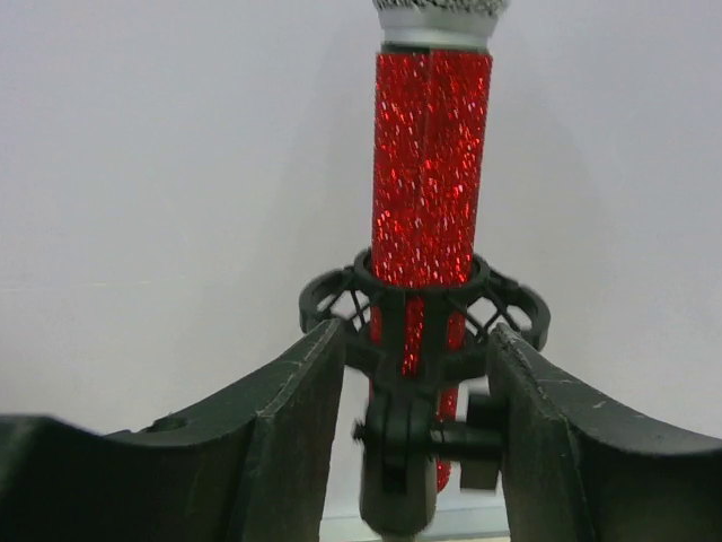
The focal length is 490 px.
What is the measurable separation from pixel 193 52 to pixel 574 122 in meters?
0.192

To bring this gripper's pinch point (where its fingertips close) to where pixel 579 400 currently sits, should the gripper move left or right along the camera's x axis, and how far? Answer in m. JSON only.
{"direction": "right", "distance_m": 0.023}

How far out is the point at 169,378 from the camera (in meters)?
0.347

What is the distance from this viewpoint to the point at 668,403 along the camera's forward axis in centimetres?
35.7

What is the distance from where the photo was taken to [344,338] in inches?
5.73

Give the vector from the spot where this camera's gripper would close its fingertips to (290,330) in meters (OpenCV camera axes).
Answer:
(-0.060, 0.019, 0.174)

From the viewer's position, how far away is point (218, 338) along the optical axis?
0.327 metres

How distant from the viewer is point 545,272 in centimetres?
29.4

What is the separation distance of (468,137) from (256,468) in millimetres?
101

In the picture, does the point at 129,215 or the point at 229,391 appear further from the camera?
the point at 129,215

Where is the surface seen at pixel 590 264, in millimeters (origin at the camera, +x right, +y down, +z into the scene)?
(143, -4, 291)

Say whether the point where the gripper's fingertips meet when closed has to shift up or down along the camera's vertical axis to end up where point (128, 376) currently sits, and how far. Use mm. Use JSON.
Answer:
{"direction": "down", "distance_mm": 52}

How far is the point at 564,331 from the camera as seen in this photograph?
0.320 m

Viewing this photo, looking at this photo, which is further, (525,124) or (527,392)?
(525,124)

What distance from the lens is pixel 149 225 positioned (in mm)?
284

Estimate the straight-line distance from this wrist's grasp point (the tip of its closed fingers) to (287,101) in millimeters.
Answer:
150

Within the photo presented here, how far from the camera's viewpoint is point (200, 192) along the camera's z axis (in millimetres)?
273

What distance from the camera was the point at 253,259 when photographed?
295 mm

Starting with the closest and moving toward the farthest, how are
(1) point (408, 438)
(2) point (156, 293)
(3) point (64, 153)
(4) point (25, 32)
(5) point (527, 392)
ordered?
(5) point (527, 392), (1) point (408, 438), (4) point (25, 32), (3) point (64, 153), (2) point (156, 293)

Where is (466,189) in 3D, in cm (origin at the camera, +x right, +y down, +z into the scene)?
(3.1, -2.4, 13.8)

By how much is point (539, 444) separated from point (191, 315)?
27.4 cm

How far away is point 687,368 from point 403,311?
0.305 meters

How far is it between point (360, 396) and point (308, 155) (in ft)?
0.598

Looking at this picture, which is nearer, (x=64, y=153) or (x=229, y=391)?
(x=229, y=391)

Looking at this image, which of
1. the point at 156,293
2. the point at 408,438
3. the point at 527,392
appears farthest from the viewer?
the point at 156,293

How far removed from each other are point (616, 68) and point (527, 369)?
20.1 cm

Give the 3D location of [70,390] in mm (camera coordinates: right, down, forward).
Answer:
(-198, 82, 355)
